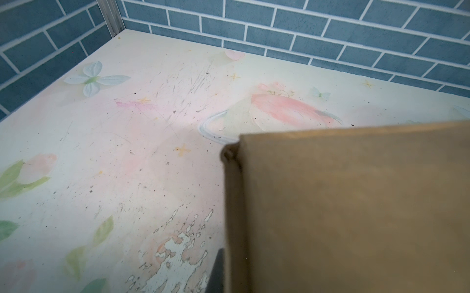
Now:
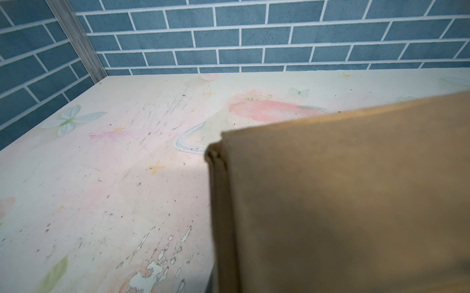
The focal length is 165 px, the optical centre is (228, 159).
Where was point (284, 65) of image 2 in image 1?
[310, 57]
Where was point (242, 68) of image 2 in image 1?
[268, 51]
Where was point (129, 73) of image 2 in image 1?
[148, 30]
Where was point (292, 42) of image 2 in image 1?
[325, 35]
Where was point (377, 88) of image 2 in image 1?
[392, 106]
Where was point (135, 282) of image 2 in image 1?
[169, 246]
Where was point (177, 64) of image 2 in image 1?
[201, 31]
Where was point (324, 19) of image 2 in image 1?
[364, 19]
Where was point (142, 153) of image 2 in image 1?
[168, 132]
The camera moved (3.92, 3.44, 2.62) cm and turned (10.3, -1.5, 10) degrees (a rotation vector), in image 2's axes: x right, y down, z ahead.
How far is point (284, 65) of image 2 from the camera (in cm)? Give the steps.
In image 1: (310, 57)
Lens distortion: small, but non-square pixels can throw off triangulation
Depth ~ 46.4 cm
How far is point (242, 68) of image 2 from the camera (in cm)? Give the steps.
In image 1: (268, 51)
Lens distortion: small, but non-square pixels can throw off triangulation
Depth ~ 48.1 cm
